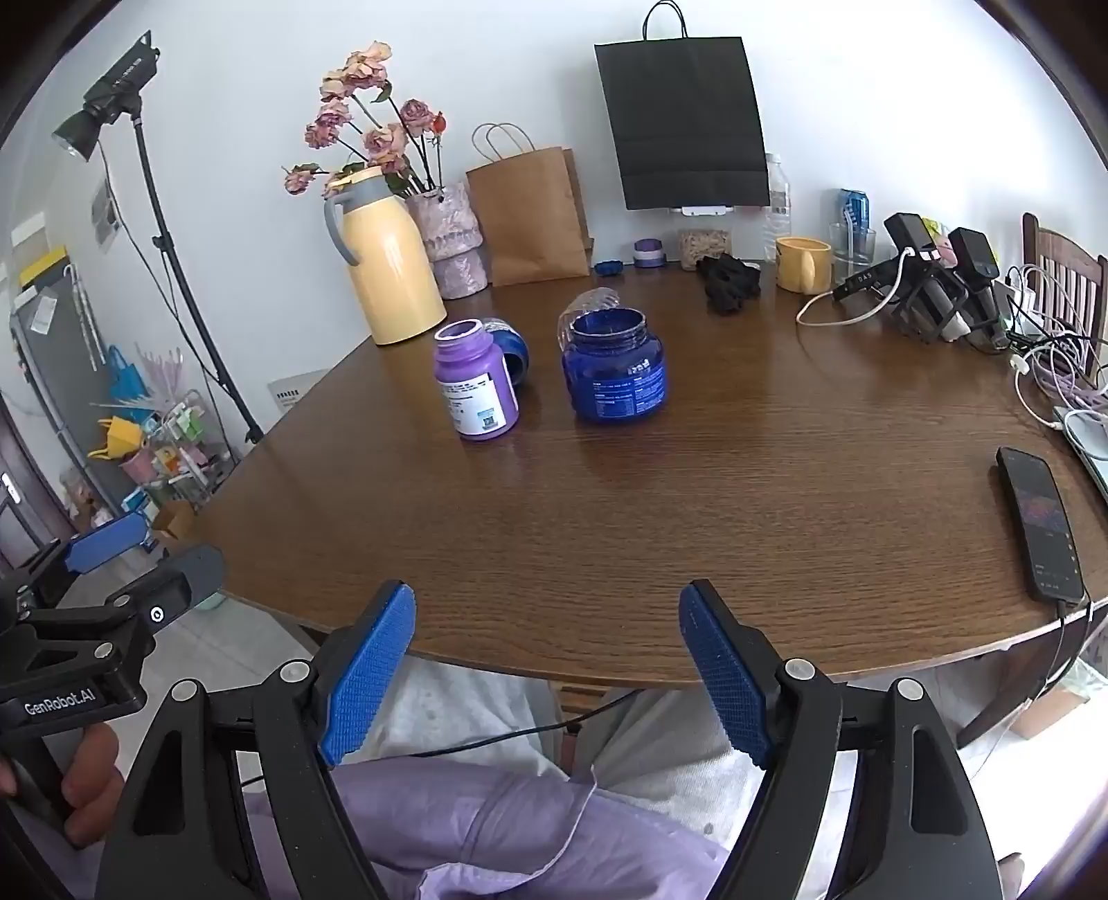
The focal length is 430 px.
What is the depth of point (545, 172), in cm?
64.9
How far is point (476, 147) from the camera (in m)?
0.671
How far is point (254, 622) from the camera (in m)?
1.242
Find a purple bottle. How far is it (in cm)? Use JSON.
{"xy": [476, 379], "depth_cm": 34.8}
